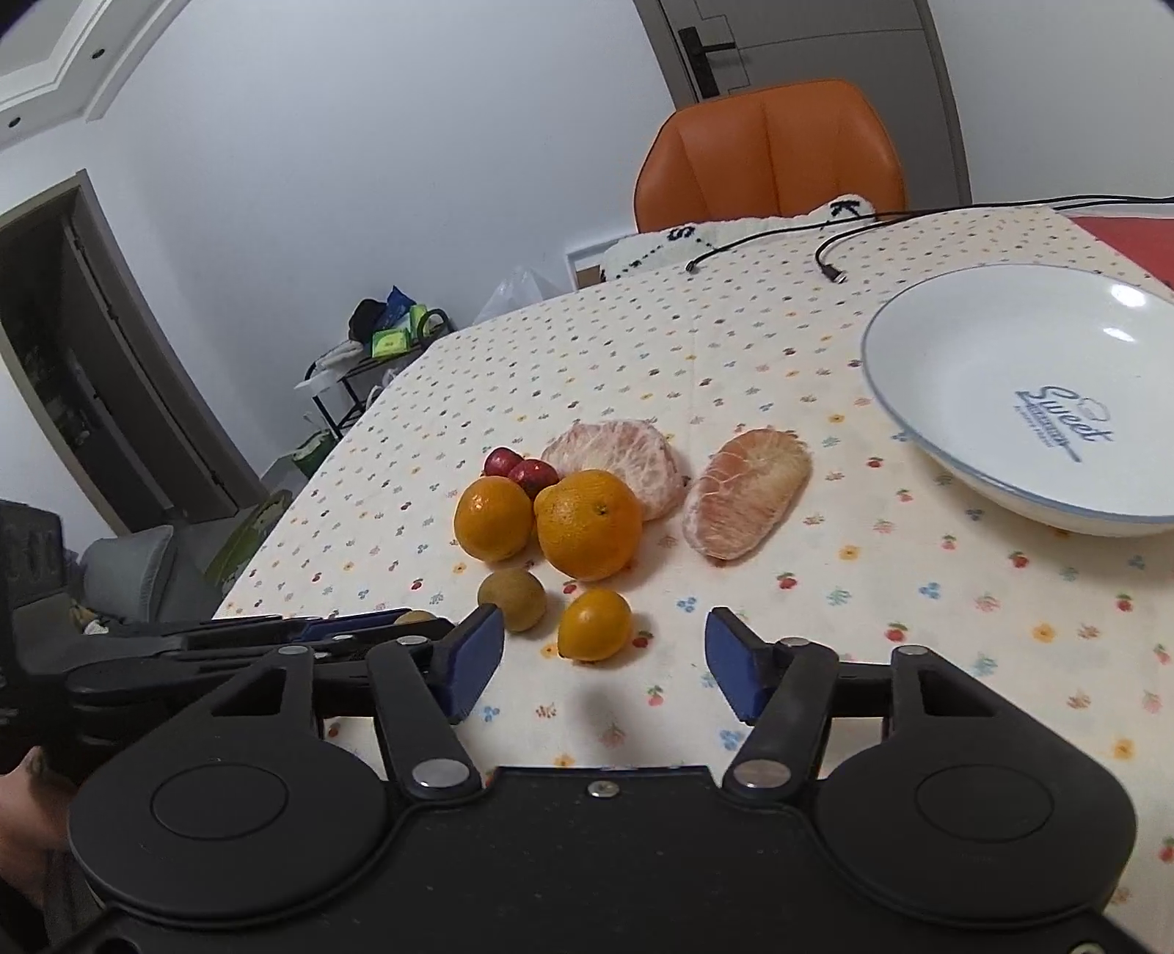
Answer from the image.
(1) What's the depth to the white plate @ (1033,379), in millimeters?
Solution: 204 mm
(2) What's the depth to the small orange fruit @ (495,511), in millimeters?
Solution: 235 mm
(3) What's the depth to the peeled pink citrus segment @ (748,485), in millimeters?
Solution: 210 mm
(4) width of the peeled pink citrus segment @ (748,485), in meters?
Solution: 0.036 m
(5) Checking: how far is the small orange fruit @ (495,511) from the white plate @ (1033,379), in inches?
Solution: 10.5 in
